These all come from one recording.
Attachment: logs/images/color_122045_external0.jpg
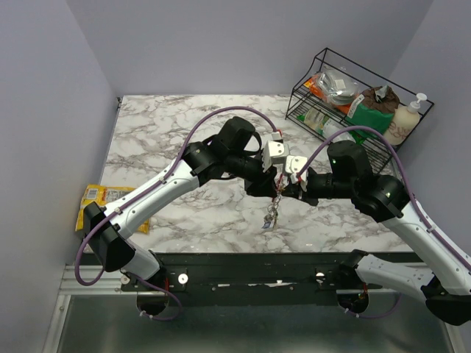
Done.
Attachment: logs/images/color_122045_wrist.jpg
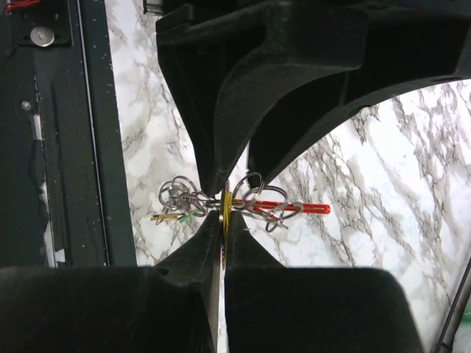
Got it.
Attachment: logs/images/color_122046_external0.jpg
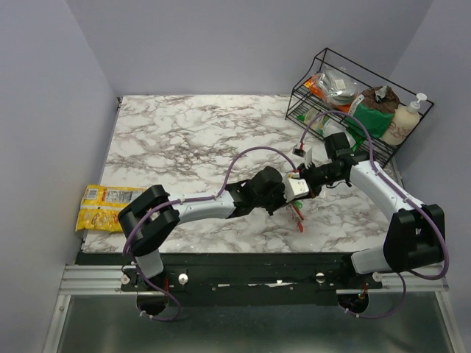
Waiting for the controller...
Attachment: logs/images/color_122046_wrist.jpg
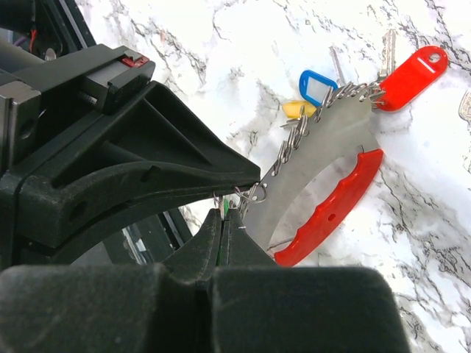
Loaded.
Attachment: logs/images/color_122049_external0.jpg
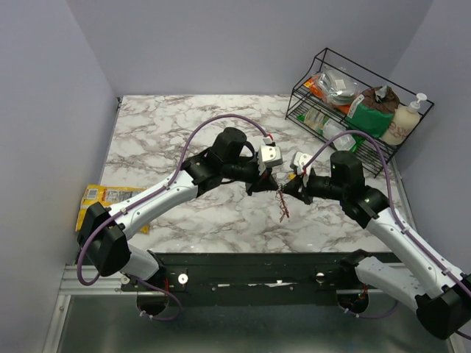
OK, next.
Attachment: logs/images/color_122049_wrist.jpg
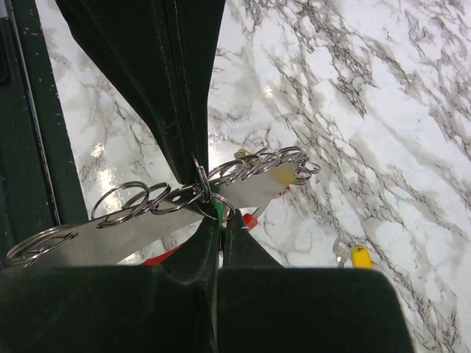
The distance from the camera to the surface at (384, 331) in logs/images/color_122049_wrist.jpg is 2.9 centimeters.
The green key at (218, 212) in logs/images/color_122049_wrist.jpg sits 13.8 centimeters from the camera.
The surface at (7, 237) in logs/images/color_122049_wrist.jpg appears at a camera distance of 31.9 centimeters.
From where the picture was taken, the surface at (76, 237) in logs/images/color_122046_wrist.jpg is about 9.9 centimeters away.
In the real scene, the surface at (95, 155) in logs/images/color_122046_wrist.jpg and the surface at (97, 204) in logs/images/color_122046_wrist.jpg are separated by 1.8 centimeters, point to point.
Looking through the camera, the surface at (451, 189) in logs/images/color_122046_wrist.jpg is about 18.8 centimeters away.
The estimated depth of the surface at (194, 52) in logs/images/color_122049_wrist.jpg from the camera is 8.3 centimeters.
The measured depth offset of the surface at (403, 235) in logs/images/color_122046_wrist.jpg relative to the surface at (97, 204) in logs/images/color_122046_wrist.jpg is 11.1 centimeters.
